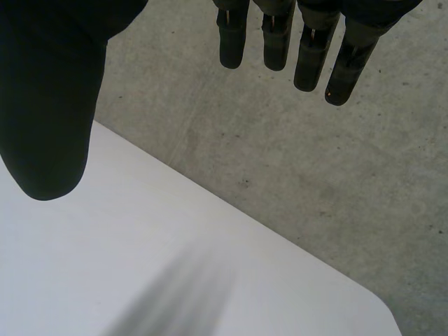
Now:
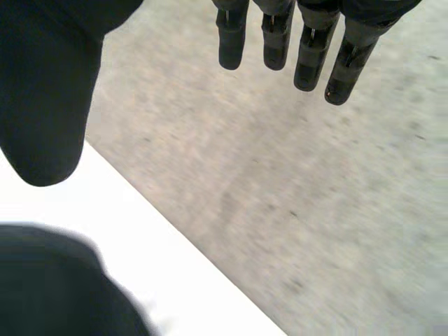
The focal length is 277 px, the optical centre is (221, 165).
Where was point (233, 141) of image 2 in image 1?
[187, 89]
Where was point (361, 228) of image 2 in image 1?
[282, 139]
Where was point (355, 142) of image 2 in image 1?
[273, 78]
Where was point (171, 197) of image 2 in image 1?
[150, 138]
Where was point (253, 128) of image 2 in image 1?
[200, 77]
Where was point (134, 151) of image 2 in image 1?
[113, 108]
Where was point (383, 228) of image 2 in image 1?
[295, 136]
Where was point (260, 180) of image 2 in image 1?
[212, 116]
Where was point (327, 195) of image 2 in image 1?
[258, 120]
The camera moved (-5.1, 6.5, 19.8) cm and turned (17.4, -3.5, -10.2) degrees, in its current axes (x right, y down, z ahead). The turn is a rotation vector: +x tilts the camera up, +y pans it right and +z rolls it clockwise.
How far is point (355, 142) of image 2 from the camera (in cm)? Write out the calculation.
In image 1: (273, 78)
Lens distortion: small
Corrected for the turn = (273, 78) rotated by (-17.4, 3.5, 10.2) degrees = (295, 175)
Shift in x = 295 - 355 = -60 px
Pixels from centre = 295 - 221 = 74 px
Depth = (focal length * move right - pixels from centre * move ahead) / shift = (277 * (-5.1) - 74 * 19.8) / (-60) = (-1412.7 - 1465.2) / (-60) = -2877.9 / (-60) = 48.0 cm
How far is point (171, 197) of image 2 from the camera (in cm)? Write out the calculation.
In image 1: (150, 138)
Lens distortion: small
Corrected for the turn = (150, 138) rotated by (-17.4, 3.5, 10.2) degrees = (166, 212)
Shift in y = 212 - 197 = 15 px
Pixels from centre = 212 - 165 = 47 px
Depth = (focal length * move down - pixels from centre * move ahead) / shift = (277 * 6.5 - 47 * 19.8) / 15 = (1800.5 - 930.6) / 15 = 869.9 / 15 = 58.0 cm
